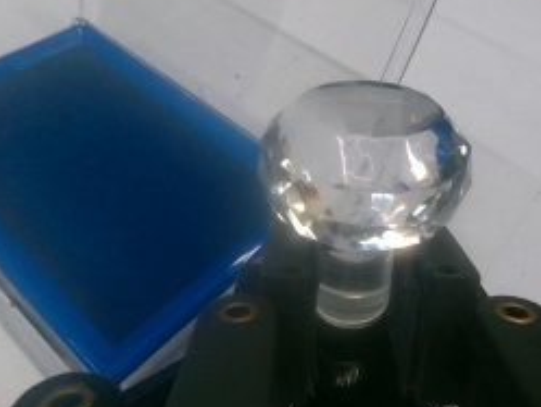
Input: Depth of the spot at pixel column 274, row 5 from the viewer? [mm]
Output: 250
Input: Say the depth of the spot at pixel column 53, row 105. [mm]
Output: 175
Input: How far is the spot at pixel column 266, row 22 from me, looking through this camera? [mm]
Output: 239
